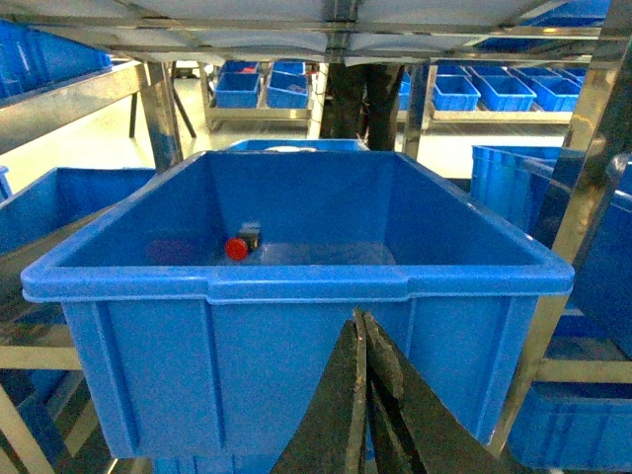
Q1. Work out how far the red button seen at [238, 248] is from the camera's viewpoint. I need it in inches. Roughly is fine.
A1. 26 inches.

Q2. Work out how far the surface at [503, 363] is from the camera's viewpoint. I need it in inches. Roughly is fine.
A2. 11 inches.

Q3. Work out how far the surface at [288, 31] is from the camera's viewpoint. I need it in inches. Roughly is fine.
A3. 21 inches.

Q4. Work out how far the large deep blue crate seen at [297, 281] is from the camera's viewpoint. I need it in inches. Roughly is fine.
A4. 9 inches.

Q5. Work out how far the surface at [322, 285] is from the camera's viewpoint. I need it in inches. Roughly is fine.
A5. 9 inches.

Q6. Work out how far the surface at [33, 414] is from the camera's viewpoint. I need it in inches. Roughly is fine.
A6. 22 inches.

